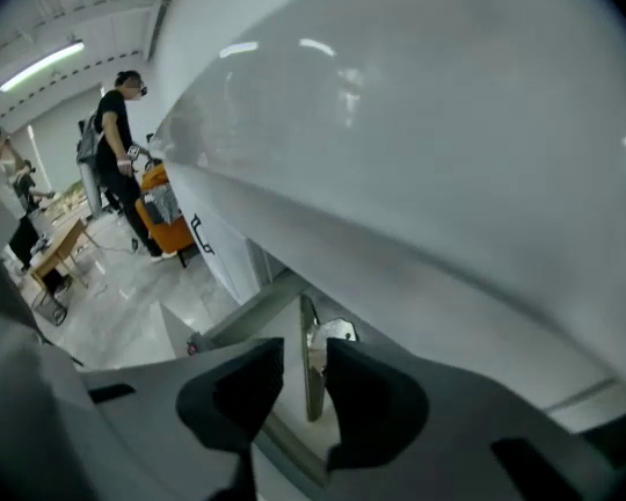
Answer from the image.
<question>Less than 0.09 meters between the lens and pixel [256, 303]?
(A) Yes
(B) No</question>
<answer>B</answer>
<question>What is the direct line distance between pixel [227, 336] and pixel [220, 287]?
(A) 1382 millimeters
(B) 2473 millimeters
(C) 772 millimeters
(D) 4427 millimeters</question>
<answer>C</answer>
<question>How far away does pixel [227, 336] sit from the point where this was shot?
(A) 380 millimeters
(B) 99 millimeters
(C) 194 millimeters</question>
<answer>C</answer>
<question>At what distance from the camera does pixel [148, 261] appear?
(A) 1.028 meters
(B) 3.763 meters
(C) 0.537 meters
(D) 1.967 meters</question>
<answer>A</answer>
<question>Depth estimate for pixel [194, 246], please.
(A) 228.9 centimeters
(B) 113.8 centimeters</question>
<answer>B</answer>
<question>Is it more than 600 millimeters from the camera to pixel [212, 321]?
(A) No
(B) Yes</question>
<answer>B</answer>
